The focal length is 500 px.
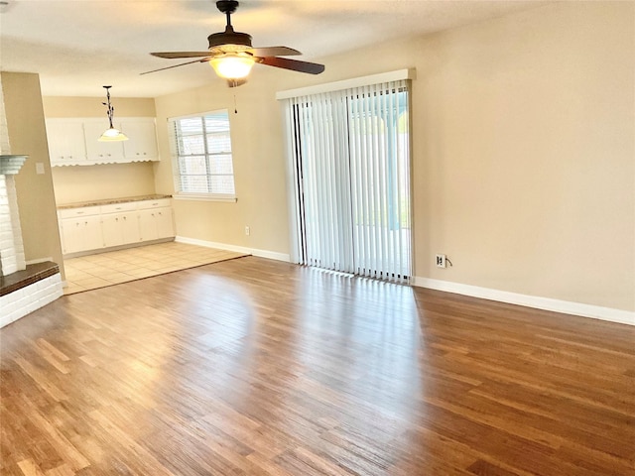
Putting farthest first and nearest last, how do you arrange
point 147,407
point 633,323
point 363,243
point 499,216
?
1. point 363,243
2. point 499,216
3. point 633,323
4. point 147,407

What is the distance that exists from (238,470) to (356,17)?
10.7 feet

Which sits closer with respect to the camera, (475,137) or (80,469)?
(80,469)

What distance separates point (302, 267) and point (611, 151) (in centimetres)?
357

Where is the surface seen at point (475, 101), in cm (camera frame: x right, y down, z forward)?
(137, -118, 432)

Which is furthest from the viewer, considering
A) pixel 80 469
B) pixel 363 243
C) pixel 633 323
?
pixel 363 243

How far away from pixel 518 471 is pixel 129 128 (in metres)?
7.73

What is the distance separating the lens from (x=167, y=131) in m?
8.25

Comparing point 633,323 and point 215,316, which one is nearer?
point 633,323

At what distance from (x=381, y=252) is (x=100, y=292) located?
121 inches

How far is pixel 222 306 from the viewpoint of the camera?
467cm

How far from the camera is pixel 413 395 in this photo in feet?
9.18

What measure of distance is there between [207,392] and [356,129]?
127 inches

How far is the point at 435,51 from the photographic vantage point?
4547 mm

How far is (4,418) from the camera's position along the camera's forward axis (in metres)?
2.78

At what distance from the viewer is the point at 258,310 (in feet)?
14.8

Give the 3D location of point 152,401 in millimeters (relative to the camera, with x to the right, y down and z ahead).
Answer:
(-955, 943, 2895)

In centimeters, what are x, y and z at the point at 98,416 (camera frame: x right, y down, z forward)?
(-120, 98, 274)

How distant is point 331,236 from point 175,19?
292 centimetres

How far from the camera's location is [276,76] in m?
6.13

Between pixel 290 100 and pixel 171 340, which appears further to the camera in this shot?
pixel 290 100

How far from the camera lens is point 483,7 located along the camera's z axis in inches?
149

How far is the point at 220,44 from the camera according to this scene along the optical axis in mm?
3199
